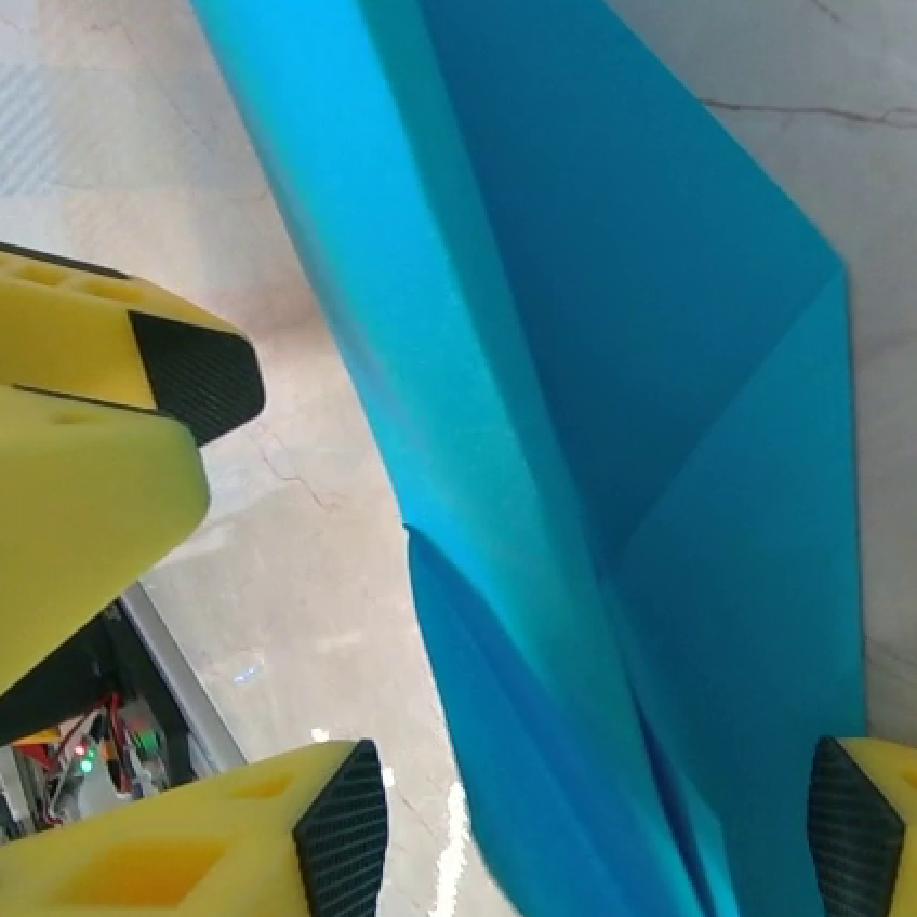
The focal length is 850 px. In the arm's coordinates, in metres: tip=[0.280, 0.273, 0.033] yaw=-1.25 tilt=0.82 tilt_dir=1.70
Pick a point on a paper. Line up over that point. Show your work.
Paper: pixel (615, 375)
Spot straight below the gripper: (678, 730)
Gap right in the picture ≈ -0.011 m
Gap up in the picture ≈ 0.042 m
Picture right, in the arm's axes = (cos(yaw), sin(yaw)) = (cos(-1.25), sin(-1.25)) = (0.315, -0.949)
Picture up, in the arm's axes = (-sin(yaw), cos(yaw)) = (0.949, 0.315)
Move = gap right * picture right + gap up * picture up = -0.011 * (0.315, -0.949) + 0.042 * (0.949, 0.315) = (0.036, 0.024) m
Goal = tip + move = (0.280, 0.273) + (0.036, 0.024) = (0.316, 0.297) m
Distance to move = sqrt(0.036^2 + 0.024^2) = 0.043 m
Lined up before moving (within 0.02 m)? 0.043 >= 0.02, so no
